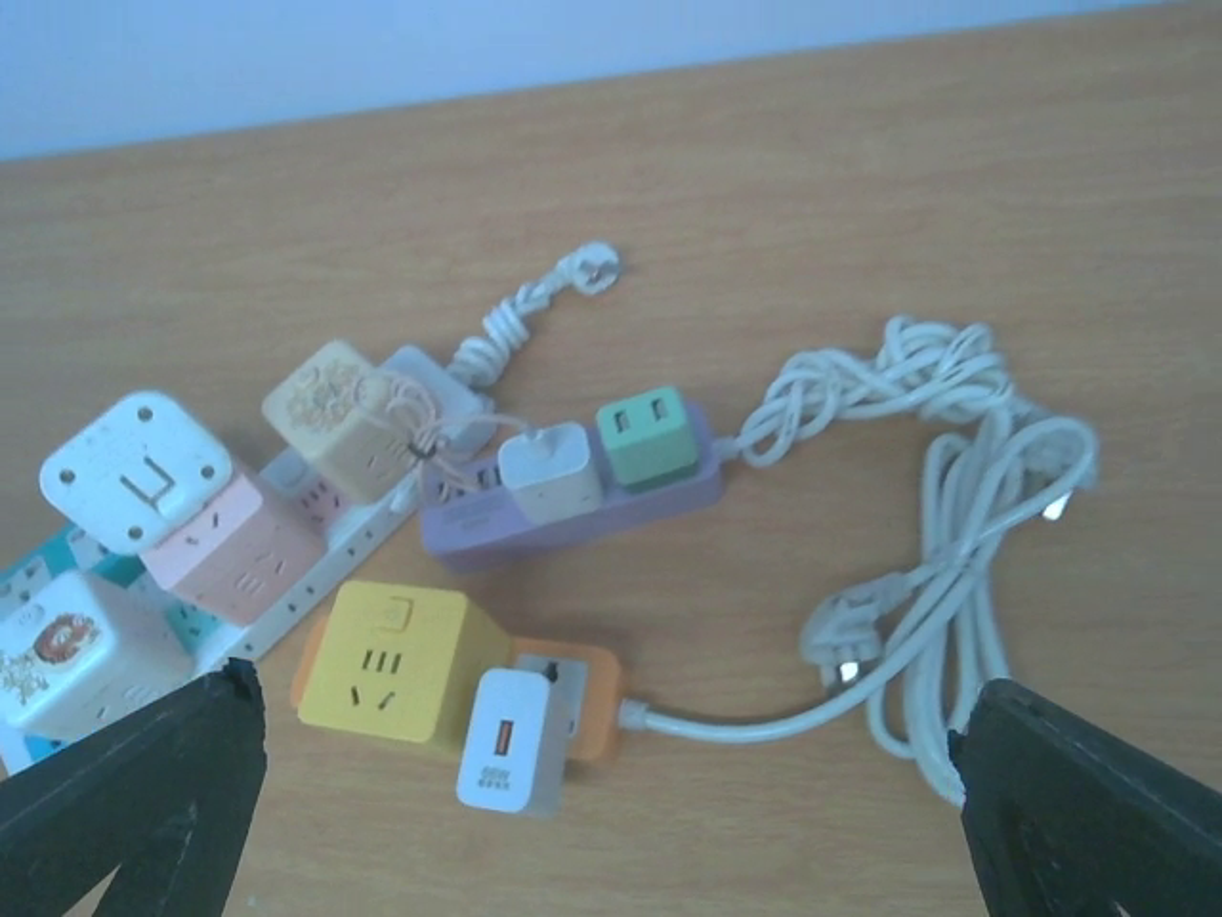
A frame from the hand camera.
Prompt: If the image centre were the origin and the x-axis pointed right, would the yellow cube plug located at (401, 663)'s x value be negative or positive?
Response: negative

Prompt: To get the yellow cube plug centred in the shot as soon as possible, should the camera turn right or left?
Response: left

